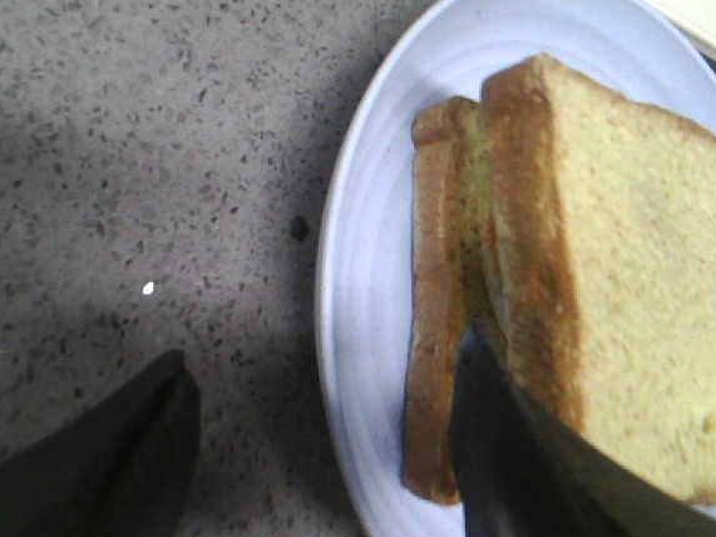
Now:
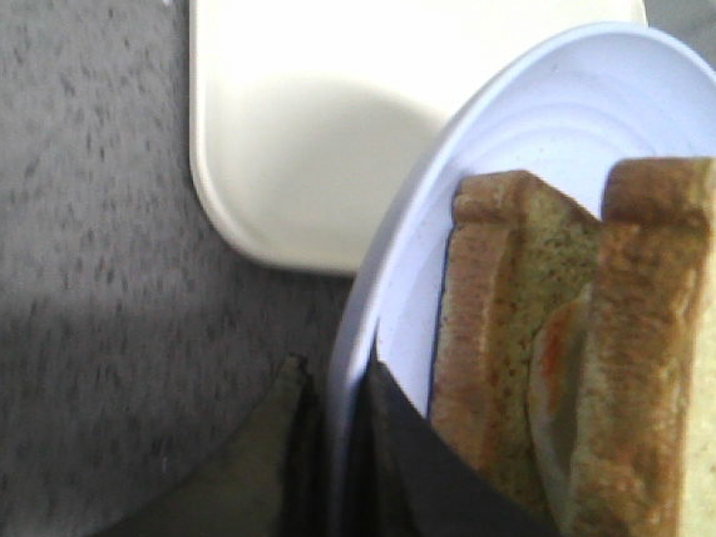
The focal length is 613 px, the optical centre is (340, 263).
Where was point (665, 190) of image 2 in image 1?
moved
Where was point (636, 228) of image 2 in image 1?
moved
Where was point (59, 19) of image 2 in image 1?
out of view
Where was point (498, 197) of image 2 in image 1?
moved
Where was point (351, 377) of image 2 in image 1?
moved
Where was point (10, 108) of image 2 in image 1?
out of view
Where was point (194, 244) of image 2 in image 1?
out of view
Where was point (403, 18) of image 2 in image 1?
out of view
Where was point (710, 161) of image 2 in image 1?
moved
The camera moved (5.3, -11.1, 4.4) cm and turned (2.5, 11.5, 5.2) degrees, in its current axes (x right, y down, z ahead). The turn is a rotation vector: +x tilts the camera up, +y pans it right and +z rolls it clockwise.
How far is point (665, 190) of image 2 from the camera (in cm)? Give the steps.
In image 1: it moved, so can't triangulate
Depth: about 12.9 cm
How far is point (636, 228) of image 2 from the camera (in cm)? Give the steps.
In image 1: it moved, so can't triangulate
Depth: about 13.2 cm
